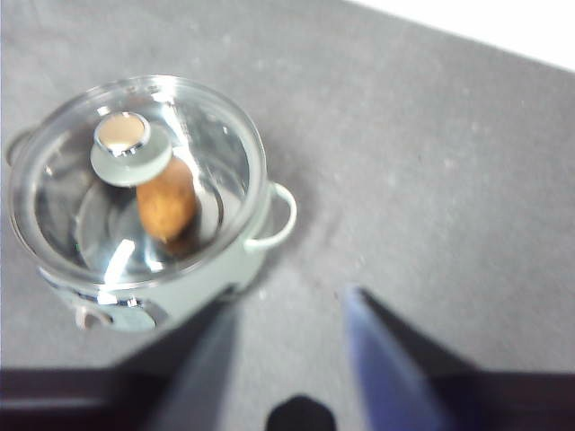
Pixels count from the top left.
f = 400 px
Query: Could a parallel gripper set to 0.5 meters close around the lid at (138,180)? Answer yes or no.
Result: yes
